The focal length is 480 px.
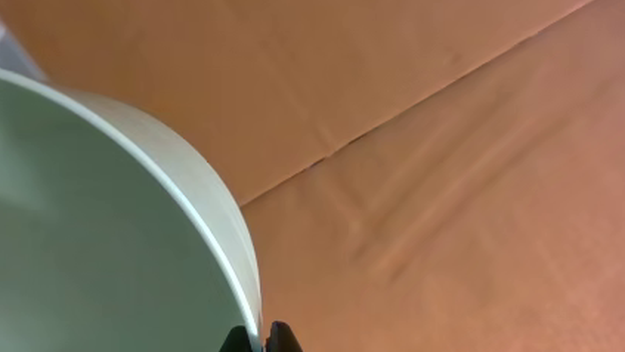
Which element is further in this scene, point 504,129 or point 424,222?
point 424,222

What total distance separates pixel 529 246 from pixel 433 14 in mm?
166

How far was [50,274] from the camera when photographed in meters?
0.140

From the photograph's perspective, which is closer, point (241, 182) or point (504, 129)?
point (504, 129)

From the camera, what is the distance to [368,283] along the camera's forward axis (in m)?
0.378

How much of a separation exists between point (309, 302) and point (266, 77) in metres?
0.187

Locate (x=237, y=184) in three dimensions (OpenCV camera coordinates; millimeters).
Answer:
(-58, 6, 364)

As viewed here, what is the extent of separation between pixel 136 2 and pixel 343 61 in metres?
0.148

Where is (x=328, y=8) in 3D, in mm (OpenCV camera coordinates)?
(9, -102, 300)

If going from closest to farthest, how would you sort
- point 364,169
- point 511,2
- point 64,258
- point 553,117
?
point 64,258, point 511,2, point 553,117, point 364,169

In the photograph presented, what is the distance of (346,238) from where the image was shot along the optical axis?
366mm

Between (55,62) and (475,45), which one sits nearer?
(475,45)

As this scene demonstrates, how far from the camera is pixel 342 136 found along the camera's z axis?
0.334m

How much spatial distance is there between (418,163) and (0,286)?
0.259 meters

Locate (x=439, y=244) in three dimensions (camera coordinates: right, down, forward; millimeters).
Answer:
(88, 49, 353)

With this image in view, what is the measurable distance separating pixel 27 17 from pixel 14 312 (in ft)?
0.932

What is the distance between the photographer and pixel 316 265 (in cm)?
38.0

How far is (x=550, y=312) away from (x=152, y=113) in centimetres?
32.1

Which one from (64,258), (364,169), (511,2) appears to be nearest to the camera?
(64,258)

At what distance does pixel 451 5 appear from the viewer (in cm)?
28.7

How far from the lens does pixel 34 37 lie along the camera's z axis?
343 millimetres

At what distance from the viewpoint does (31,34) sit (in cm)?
34.3

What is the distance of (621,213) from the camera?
1.045ft
